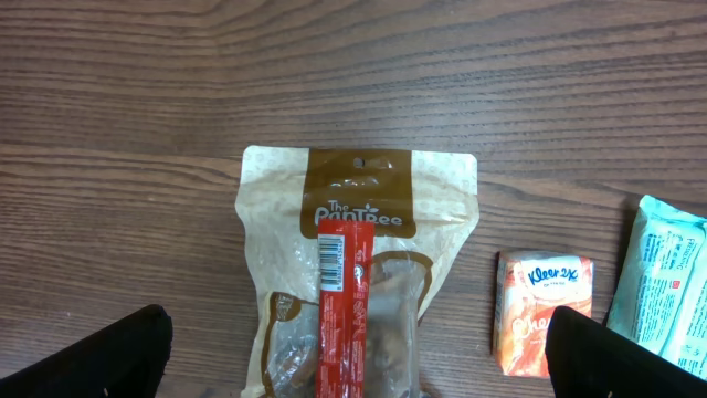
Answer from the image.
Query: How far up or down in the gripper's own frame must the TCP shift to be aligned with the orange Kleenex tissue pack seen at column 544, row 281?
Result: 0.068 meters down
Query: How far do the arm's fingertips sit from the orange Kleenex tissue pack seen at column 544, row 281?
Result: ~0.169 meters
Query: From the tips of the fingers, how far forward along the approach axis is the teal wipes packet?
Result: ~0.096 meters
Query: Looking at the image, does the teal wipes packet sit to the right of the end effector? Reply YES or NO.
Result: YES
